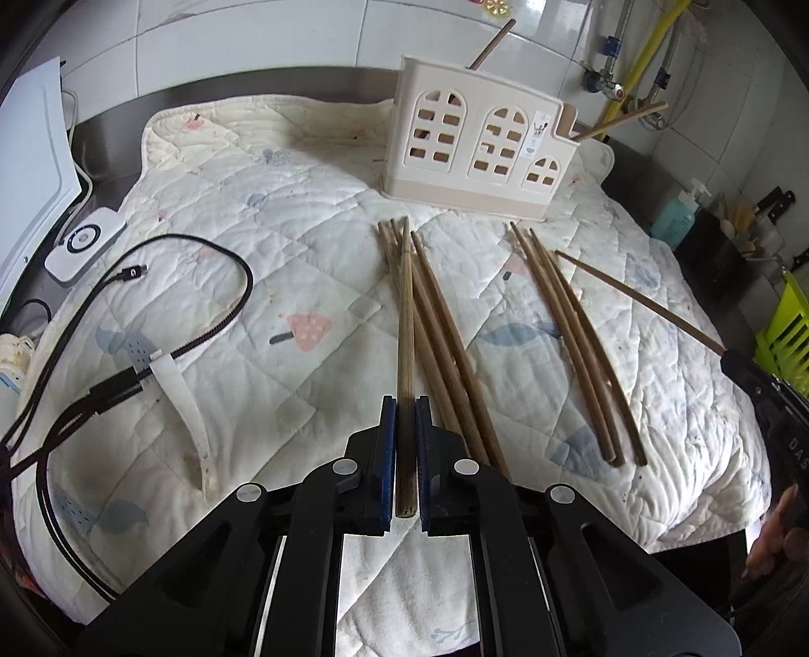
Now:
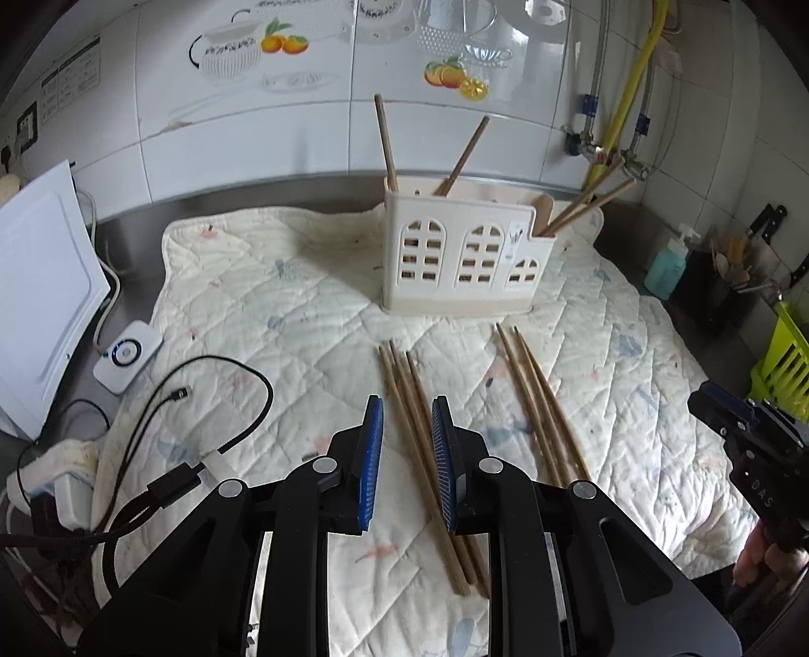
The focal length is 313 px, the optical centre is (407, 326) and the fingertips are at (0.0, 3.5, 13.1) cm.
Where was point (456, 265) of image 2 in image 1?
[473, 148]
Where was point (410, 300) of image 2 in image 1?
[416, 184]
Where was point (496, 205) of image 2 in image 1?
[524, 89]
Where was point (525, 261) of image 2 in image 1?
[545, 160]
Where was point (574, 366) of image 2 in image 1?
[594, 280]
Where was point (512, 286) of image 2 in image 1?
[529, 186]
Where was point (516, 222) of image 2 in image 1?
[542, 113]
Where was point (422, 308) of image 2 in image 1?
[429, 196]
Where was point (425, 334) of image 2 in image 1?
[432, 220]
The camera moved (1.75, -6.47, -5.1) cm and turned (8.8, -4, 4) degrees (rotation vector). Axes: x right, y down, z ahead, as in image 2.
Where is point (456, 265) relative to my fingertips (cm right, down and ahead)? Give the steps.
Same point in image 1: (473, 148)
Lens distortion: too large to triangulate
Depth by eye ≈ 31.5 cm
Right of the camera ≈ 5.0 cm
Down from the camera ≈ -6.4 cm
Offset = (right, down, depth) − fingertips = (5.0, -6.4, 31.5) − (0.0, 3.5, 13.1) = (5.0, -9.9, 18.4) cm
Would closing now pinch that exact spot? no
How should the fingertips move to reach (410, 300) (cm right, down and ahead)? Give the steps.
Same point in image 1: (416, 184)
Lens distortion: too large to triangulate
Depth by eye ≈ 34.5 cm
Right of the camera = (x − centre x) × depth / focal length = (410 − 407) × 34.5 / 313 = 0.3 cm
Down from the camera = (y − centre y) × depth / focal length = (300 − 326) × 34.5 / 313 = -2.9 cm
Offset = (right, down, depth) − fingertips = (0.3, -2.9, 34.5) − (0.0, 3.5, 13.1) = (0.3, -6.4, 21.4) cm
Would closing now pinch that exact spot? no
